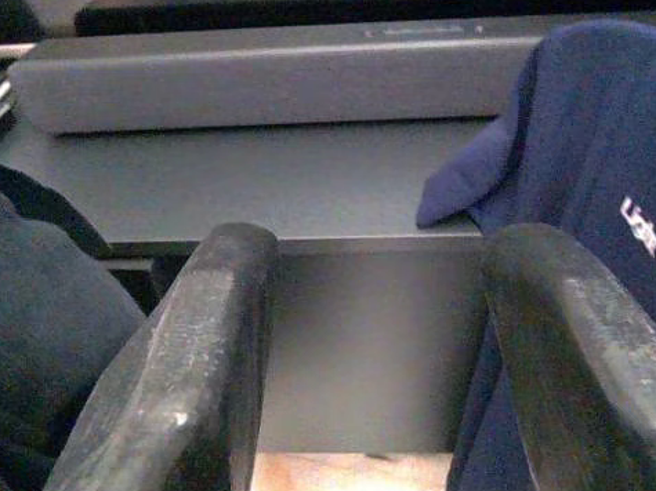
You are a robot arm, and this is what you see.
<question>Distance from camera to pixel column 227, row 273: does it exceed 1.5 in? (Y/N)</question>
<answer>Y</answer>
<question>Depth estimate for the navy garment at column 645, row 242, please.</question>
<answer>I'd estimate 11.3 in.</answer>
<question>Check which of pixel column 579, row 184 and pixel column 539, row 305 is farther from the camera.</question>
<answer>The farther one is pixel column 579, row 184.</answer>
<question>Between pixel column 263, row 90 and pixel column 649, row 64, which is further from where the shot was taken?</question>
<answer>Pixel column 263, row 90, I'd say.</answer>
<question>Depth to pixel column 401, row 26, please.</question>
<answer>About 21.5 in.</answer>
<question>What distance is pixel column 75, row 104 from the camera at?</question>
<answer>Pixel column 75, row 104 sits about 22.9 in away.</answer>
